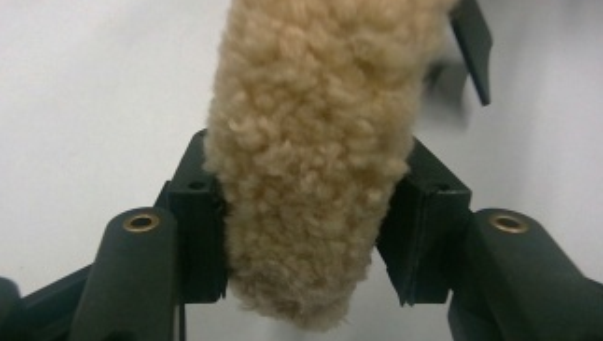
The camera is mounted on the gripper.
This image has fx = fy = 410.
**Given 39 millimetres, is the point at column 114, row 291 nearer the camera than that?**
no

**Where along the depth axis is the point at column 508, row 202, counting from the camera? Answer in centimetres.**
16.9 centimetres

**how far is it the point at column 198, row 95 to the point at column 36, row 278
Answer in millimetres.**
111 millimetres

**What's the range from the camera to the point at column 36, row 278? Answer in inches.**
5.6 inches

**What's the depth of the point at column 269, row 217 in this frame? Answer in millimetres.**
78 millimetres

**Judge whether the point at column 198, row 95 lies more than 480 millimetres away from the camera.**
no

